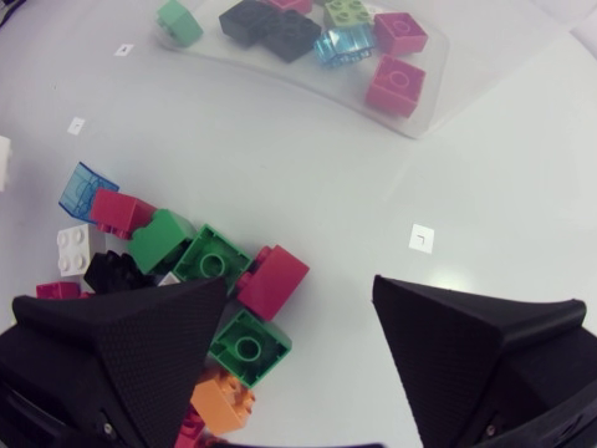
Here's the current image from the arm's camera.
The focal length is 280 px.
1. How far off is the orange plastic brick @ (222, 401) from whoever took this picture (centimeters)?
11.7 centimetres
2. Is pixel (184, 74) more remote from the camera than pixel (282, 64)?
yes
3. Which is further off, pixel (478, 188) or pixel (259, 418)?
pixel (478, 188)
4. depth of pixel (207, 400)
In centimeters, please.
11.6 centimetres
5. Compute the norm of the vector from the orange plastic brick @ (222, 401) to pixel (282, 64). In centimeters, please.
19.4 centimetres
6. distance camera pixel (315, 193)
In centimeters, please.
16.6 centimetres
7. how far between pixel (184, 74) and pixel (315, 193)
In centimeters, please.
13.8 centimetres
